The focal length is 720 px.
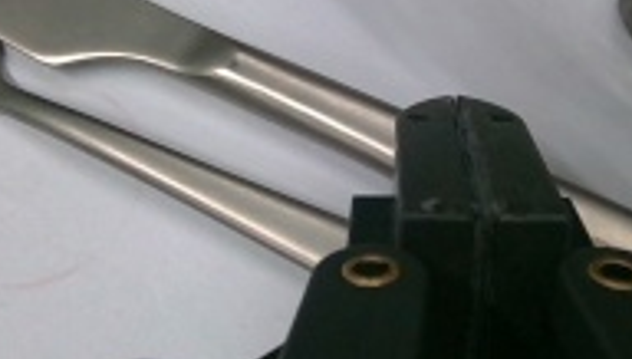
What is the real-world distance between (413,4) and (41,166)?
76 millimetres

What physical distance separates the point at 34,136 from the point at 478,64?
84 millimetres

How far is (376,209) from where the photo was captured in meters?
0.085

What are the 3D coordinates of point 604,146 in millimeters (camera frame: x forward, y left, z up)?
(120, -50, 6)

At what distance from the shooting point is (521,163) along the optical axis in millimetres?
81

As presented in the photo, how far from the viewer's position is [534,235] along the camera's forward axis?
71 mm

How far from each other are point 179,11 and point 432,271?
3.64 inches

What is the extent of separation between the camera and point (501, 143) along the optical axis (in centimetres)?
8.5

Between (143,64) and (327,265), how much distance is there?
83mm

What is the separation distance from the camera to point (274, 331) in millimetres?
118

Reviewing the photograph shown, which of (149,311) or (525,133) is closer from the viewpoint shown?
(525,133)

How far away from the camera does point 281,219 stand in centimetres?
12.2

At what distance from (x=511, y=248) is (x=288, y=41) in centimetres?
7.8

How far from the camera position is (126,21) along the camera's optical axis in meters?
0.142

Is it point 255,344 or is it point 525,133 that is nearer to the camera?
point 525,133

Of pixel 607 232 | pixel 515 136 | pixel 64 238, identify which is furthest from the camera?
pixel 64 238

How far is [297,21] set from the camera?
0.140m

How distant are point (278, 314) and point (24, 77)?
0.071 m

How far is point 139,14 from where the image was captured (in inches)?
5.57

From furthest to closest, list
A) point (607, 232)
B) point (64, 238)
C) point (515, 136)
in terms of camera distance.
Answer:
point (64, 238) > point (607, 232) > point (515, 136)

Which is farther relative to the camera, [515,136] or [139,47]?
[139,47]

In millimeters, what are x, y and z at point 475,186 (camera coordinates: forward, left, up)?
(77, -17, -1)

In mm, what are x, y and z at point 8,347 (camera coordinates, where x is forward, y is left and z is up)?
(124, 49, -27)
